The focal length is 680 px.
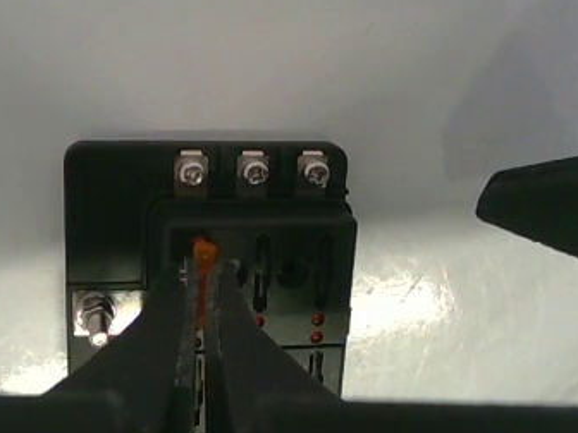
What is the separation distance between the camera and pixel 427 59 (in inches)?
6.89

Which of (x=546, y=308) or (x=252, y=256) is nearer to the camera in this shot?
(x=252, y=256)

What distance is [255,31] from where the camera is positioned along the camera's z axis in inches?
6.33

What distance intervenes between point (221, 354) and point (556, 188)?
0.102 meters

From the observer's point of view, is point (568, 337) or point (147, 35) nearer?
point (147, 35)

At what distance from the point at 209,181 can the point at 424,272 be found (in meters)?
0.069

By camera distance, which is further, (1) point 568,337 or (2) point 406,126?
(1) point 568,337

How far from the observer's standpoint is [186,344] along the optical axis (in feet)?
0.320

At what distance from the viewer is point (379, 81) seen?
0.173 metres

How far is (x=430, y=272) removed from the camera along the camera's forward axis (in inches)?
7.68

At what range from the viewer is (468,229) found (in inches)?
7.64

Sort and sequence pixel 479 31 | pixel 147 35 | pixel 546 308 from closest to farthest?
pixel 147 35 < pixel 479 31 < pixel 546 308

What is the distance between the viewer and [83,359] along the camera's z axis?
0.549 ft

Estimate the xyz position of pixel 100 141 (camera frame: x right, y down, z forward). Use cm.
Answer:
(-4.5, -1.8, 15.7)

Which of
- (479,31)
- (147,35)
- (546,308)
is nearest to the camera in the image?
(147,35)

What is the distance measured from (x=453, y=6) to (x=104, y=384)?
0.438ft

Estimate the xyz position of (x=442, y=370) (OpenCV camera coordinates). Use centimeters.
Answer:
(4.4, 4.5, 20.7)

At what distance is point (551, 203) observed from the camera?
16.7 cm

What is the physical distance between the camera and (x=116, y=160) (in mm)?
157

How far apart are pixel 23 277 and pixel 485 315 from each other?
131 millimetres

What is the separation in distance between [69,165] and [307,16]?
0.068 m

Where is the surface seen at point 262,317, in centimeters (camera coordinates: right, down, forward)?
(-0.7, 2.4, 16.4)

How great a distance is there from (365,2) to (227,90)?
1.57 inches
